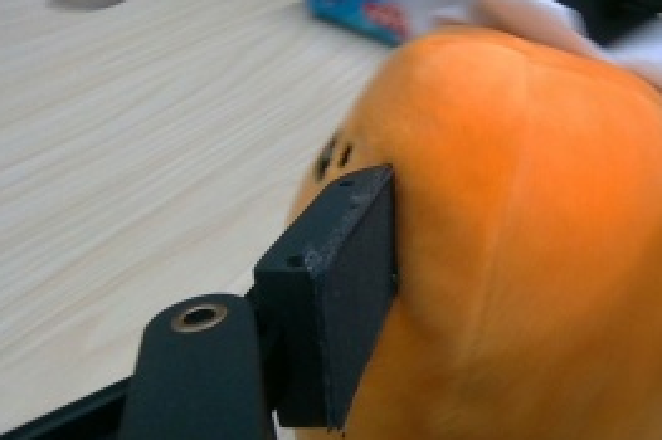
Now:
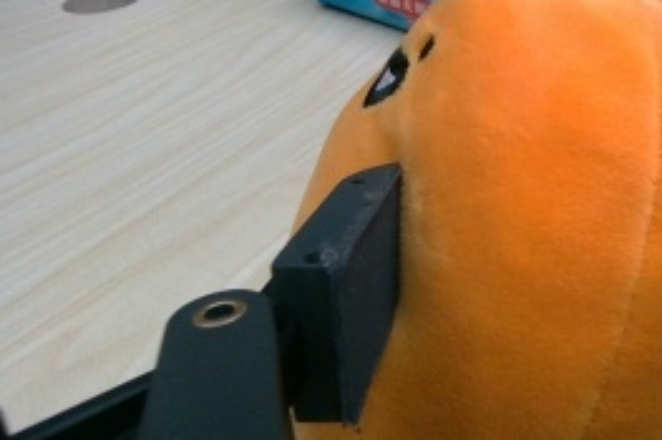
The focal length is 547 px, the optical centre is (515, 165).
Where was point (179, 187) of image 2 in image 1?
[185, 186]
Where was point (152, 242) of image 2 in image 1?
[162, 237]
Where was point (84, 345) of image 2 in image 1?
[106, 330]
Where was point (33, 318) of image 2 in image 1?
[54, 304]
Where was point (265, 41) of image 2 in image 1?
[259, 48]
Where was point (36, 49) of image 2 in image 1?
[27, 44]
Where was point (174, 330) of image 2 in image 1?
on the gripper
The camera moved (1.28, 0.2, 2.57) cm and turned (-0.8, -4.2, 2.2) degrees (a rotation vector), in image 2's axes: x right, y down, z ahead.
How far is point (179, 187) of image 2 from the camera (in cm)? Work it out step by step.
In image 1: (185, 186)
Lens distortion: small
With the camera's turn undone = (185, 186) rotated by (0.8, 4.2, -2.2) degrees = (238, 189)
Disparity in x = 238 - 179 = 59 px
Pixels from centre = 238 - 515 = -277 px
Depth = (focal length × move right - pixels from centre × move ahead) / disparity = (547 × 1.28 - (-277) × 2.57) / 59 = (700.16 - (-711.89)) / 59 = 1412.05 / 59 = 23.9 cm
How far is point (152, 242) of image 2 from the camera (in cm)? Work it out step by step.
In image 1: (162, 237)
Lens distortion: small
With the camera's turn undone = (162, 237) rotated by (0.8, 4.2, -2.2) degrees = (220, 238)
Disparity in x = 220 - 152 = 68 px
Pixels from centre = 220 - 515 = -295 px
Depth = (focal length × move right - pixels from centre × move ahead) / disparity = (547 × 1.28 - (-295) × 2.57) / 68 = (700.16 - (-758.15)) / 68 = 1458.31 / 68 = 21.4 cm
